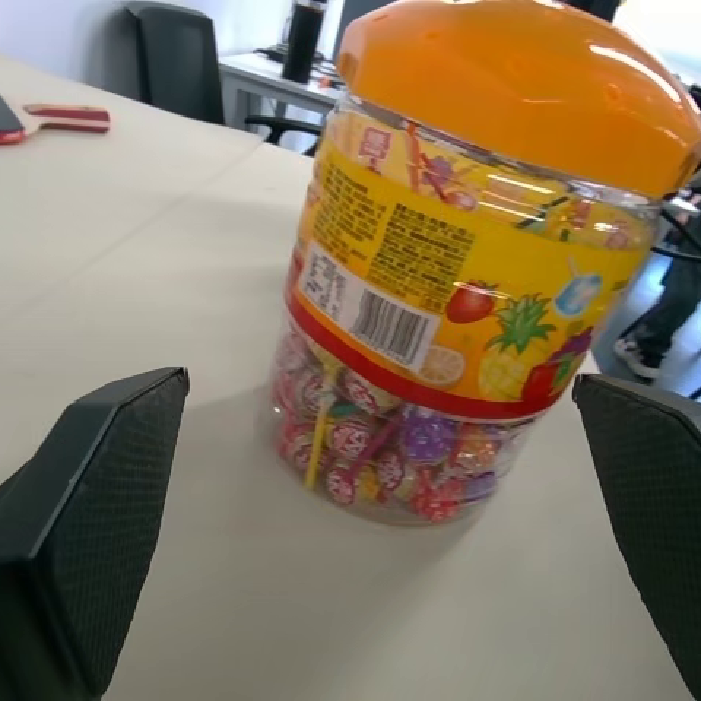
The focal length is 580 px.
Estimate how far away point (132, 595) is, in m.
0.075
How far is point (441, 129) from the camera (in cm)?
16.0
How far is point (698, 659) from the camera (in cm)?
6.7
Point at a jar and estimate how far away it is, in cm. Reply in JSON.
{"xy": [492, 265], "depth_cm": 16.9}
